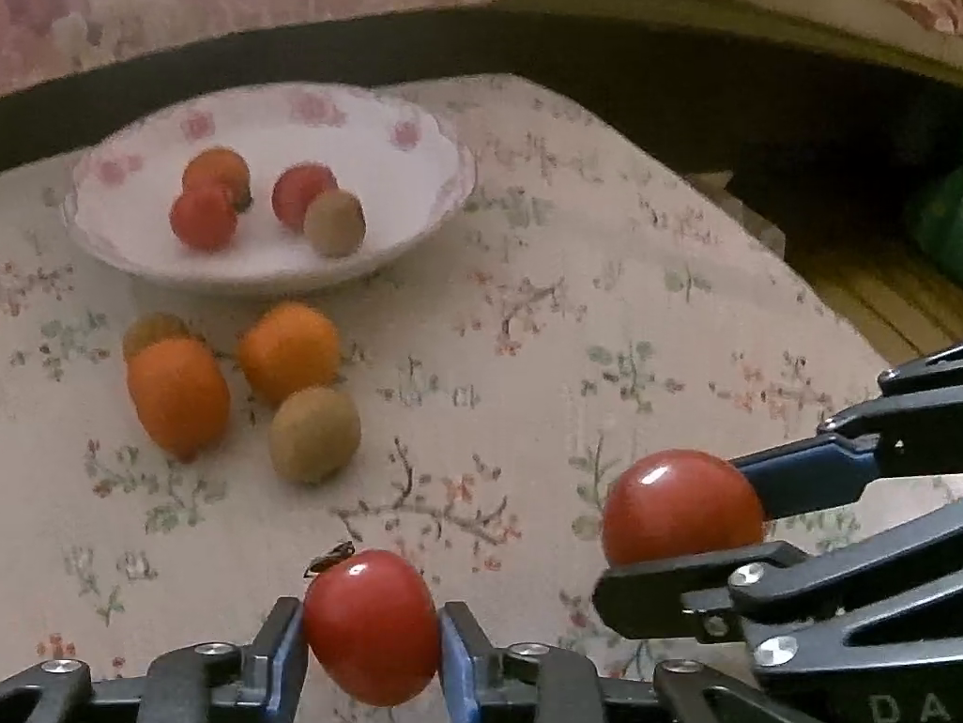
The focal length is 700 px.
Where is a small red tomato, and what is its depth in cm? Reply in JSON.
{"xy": [374, 630], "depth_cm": 13.9}
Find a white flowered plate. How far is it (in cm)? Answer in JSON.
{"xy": [435, 142], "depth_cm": 31.3}
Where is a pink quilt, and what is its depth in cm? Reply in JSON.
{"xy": [98, 10], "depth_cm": 31.2}
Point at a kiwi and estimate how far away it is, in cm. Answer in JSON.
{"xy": [315, 435], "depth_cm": 20.9}
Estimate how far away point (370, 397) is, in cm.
24.5
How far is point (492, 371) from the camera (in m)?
0.254
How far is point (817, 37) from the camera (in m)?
0.524
